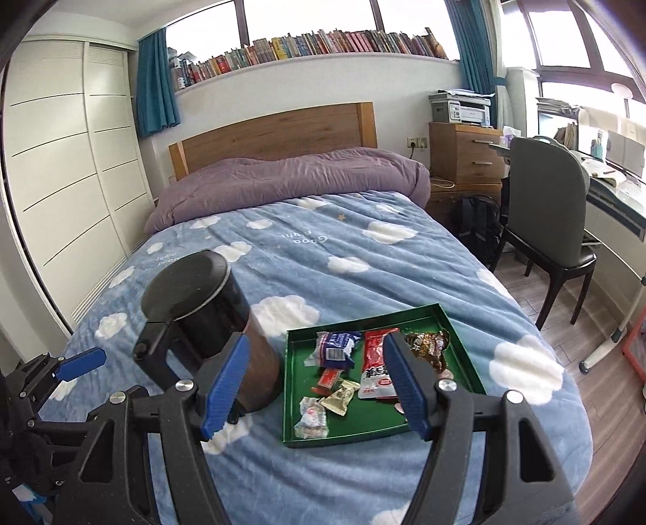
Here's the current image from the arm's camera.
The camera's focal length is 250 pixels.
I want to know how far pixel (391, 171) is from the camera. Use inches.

45.5 in

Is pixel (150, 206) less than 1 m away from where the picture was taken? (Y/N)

N

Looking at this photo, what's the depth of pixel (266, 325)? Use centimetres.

50.8 cm

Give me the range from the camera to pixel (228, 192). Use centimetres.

122.7 cm

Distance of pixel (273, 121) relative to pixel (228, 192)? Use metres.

0.721 m

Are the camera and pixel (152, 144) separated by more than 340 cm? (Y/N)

N

